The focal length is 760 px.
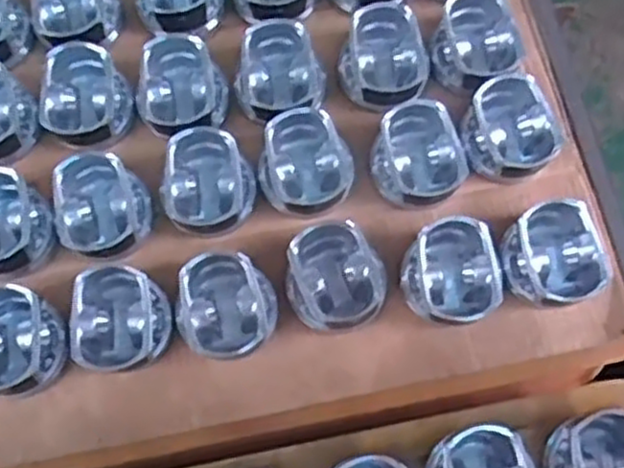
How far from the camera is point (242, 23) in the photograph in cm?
64.4

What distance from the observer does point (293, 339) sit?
0.570 meters

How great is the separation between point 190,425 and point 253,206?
6.76 inches

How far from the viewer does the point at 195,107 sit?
0.612m

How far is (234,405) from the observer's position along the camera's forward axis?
21.99 inches

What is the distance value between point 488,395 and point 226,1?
38.6cm

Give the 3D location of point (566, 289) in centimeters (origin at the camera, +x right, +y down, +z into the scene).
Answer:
(19.0, 4.1, 56.7)

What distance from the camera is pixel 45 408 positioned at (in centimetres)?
56.6

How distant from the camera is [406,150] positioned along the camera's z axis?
59.7 cm

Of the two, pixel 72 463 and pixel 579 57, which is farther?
pixel 579 57

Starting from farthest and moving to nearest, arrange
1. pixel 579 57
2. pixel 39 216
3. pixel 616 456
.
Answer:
pixel 579 57 → pixel 39 216 → pixel 616 456

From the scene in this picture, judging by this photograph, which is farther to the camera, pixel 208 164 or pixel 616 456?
pixel 208 164

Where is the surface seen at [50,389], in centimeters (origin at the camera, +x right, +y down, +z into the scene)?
(-19.6, 11.6, 56.5)

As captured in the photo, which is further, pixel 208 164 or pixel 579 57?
pixel 579 57

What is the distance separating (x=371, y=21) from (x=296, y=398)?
0.307 m

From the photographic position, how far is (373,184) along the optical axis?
59.9 centimetres

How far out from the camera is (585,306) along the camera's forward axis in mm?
572

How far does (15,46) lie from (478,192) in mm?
397

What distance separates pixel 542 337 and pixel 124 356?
0.313 meters

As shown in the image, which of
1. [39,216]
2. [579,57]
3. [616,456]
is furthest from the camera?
[579,57]

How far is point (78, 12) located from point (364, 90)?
0.243m

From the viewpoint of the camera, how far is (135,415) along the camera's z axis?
56.0 cm

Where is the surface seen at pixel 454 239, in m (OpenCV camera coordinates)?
(0.110, 0.004, 0.580)
